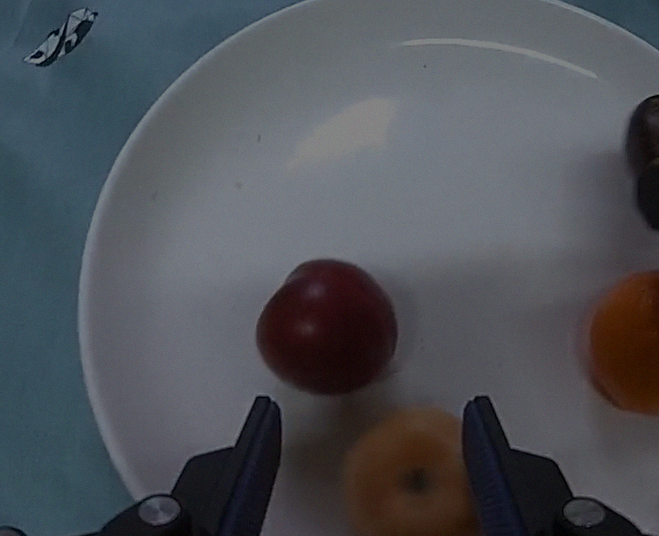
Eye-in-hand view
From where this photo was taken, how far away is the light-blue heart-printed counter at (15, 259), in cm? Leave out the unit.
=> 20.4
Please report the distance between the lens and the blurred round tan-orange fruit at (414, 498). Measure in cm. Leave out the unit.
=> 12.1
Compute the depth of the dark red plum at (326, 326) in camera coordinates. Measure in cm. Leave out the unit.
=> 14.3
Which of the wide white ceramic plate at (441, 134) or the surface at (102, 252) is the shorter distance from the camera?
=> surface at (102, 252)
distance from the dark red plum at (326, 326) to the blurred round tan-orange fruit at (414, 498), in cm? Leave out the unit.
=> 5.0
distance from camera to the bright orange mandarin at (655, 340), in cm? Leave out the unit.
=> 13.1
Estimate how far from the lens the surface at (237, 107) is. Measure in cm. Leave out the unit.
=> 20.5
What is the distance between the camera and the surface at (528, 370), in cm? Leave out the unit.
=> 16.7
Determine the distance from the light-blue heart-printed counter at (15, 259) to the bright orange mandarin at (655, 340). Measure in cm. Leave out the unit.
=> 23.8
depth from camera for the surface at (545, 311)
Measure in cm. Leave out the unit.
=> 17.5
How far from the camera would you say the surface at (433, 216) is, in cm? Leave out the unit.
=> 19.3
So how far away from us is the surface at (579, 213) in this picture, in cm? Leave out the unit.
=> 18.7
